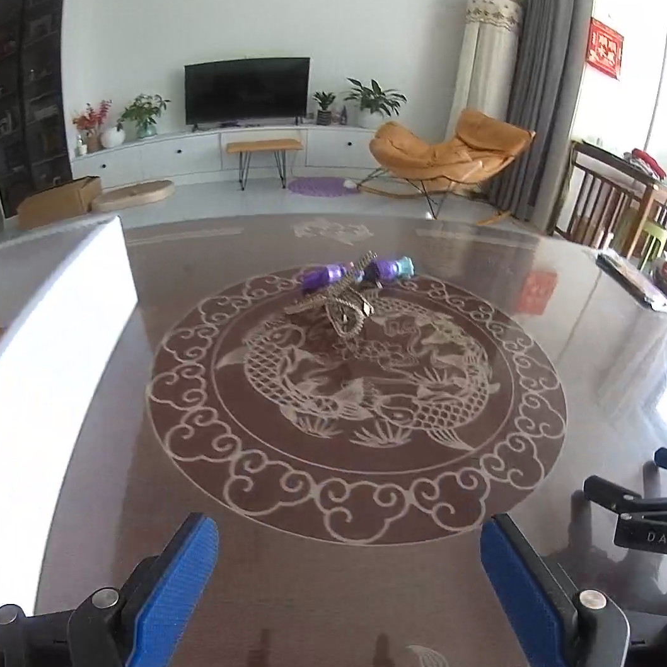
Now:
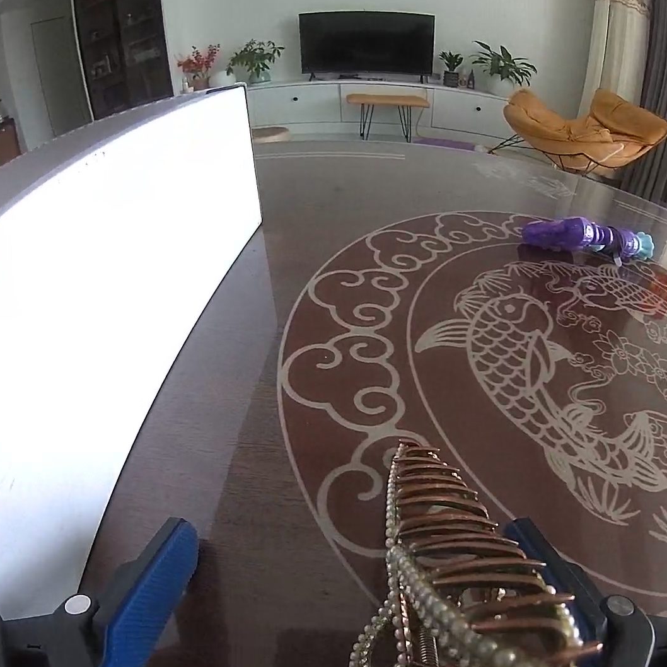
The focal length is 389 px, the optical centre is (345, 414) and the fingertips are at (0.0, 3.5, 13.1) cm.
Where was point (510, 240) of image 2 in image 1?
[296, 288]
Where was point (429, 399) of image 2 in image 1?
[219, 390]
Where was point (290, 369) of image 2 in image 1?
[153, 386]
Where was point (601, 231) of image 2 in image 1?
[346, 271]
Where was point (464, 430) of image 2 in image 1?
[235, 403]
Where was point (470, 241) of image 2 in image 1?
[265, 295]
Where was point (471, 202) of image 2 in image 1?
[277, 263]
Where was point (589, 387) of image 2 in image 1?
[319, 371]
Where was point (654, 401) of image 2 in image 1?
[372, 371]
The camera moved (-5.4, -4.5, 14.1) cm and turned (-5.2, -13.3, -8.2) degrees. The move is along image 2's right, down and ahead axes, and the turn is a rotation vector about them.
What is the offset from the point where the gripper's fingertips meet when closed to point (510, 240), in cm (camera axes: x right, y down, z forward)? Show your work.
Same point in image 1: (296, 288)
Lens distortion: too large to triangulate
Depth by eye ≈ 22.5 cm
Right of the camera ≈ 11.1 cm
Down from the camera ≈ -11.7 cm
From the fingertips = (right, down, depth) − fingertips = (11.1, -11.7, 22.5) − (0.0, 3.5, 13.1) = (11.1, -15.2, 9.4) cm
Between the fingers? no
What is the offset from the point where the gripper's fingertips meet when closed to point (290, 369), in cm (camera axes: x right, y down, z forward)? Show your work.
Same point in image 1: (153, 386)
Lens distortion: too large to triangulate
Depth by eye ≈ 15.7 cm
Right of the camera = (x − centre x) × depth / focal length = (290 − 345) × 15.7 / 389 = -2.2 cm
Down from the camera = (y − centre y) × depth / focal length = (369 − 414) × 15.7 / 389 = -1.8 cm
From the fingertips = (right, down, depth) − fingertips = (-2.2, -1.8, 15.7) − (0.0, 3.5, 13.1) = (-2.2, -5.3, 2.6) cm
Between the fingers? no
